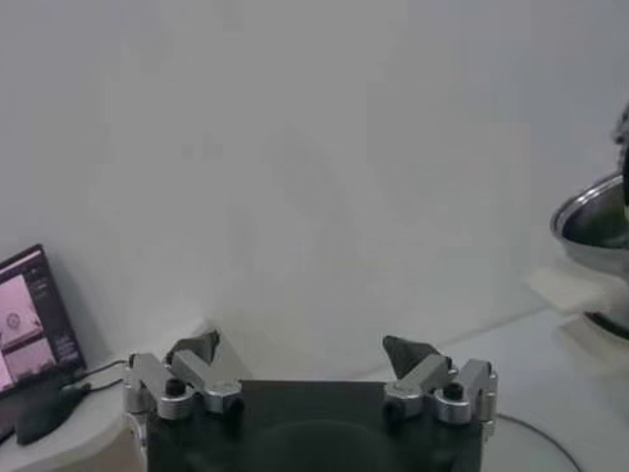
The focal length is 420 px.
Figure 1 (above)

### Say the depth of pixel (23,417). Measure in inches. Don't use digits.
twenty-one inches

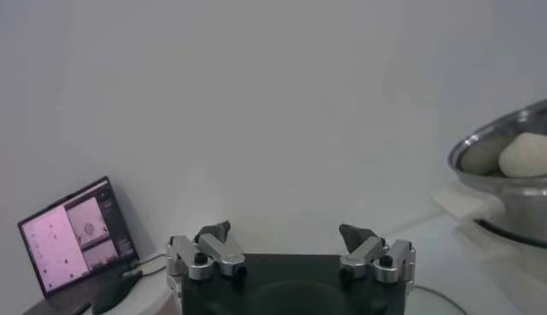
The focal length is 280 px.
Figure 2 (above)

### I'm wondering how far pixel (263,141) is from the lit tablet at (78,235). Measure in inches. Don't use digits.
twenty-four inches

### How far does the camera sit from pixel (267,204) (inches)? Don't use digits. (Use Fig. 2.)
thirty inches

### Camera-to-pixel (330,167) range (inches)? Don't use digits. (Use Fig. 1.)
twenty-eight inches

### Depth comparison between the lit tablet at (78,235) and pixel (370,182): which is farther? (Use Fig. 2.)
the lit tablet at (78,235)

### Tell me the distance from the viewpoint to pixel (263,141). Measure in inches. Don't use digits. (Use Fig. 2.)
twenty-nine inches

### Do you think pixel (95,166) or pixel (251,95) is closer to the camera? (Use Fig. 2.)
pixel (251,95)

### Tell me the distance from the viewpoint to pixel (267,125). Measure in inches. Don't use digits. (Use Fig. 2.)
twenty-eight inches

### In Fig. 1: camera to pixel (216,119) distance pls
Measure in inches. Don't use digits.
twenty-eight inches

